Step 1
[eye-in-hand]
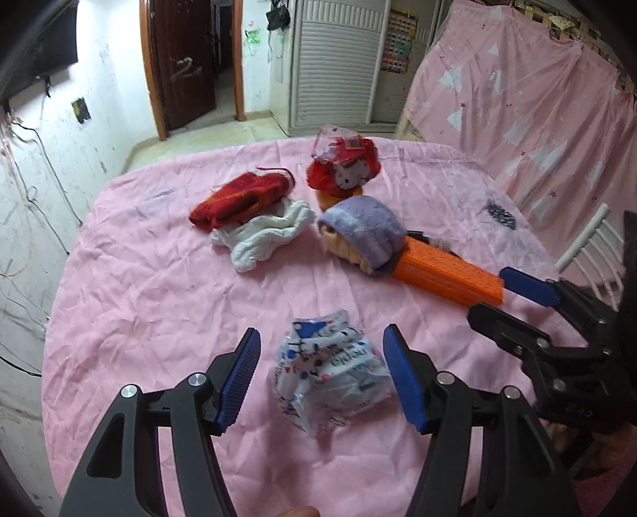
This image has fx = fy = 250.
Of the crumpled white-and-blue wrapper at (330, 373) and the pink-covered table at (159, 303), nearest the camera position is the crumpled white-and-blue wrapper.
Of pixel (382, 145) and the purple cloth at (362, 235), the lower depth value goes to the purple cloth at (362, 235).
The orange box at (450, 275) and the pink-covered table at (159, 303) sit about 205 mm from each other.
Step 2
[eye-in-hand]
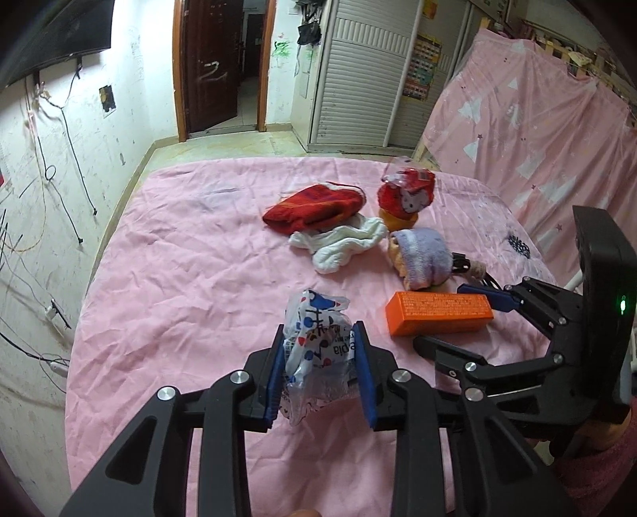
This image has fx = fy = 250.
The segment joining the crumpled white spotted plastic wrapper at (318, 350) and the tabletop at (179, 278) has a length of 131 mm.
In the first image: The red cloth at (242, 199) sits 159 mm from the camera.
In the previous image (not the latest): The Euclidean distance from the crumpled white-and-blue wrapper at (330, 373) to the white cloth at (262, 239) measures 97 mm.
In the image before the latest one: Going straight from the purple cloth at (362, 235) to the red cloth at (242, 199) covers 85 mm.
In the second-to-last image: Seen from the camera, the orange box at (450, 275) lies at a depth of 154 mm.
